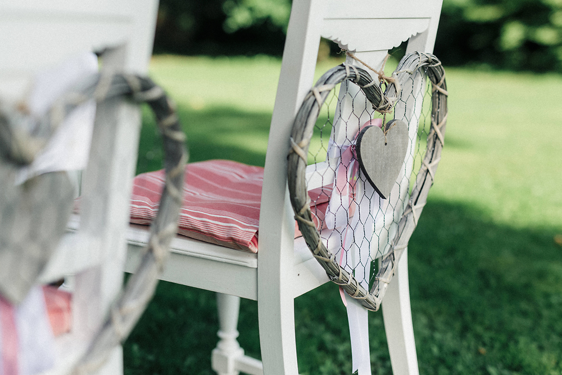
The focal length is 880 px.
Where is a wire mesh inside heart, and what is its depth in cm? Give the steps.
Pixel: (346, 182)
Endpoints: (344, 288), (407, 56)
Apparent size = √((407 - 344)² + (288 - 56)²) = 240 px
Actual size ≈ 35.5 cm
Distance = focal length × actual size / apparent size = 880 × 35.5 / 240 = 130.2 cm
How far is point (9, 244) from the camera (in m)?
0.87
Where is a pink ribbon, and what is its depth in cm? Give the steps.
Pixel: (349, 183)
Endpoints: (344, 304), (366, 122)
Apparent size = √((366 - 344)² + (304 - 122)²) = 183 px
Actual size ≈ 26.2 cm
Distance = focal length × actual size / apparent size = 880 × 26.2 / 183 = 126.0 cm
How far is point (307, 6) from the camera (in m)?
1.08
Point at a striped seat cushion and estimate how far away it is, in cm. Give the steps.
Pixel: (214, 202)
Endpoints: (132, 197), (324, 211)
Apparent size = √((324 - 132)² + (211 - 197)²) = 193 px
Actual size ≈ 29.1 cm
Distance = focal length × actual size / apparent size = 880 × 29.1 / 193 = 132.7 cm
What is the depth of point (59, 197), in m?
0.90
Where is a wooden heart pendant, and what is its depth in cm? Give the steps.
Pixel: (383, 154)
Endpoints: (377, 192), (389, 121)
Apparent size = √((389 - 377)² + (192 - 121)²) = 72 px
Actual size ≈ 10.4 cm
Distance = focal length × actual size / apparent size = 880 × 10.4 / 72 = 127.1 cm
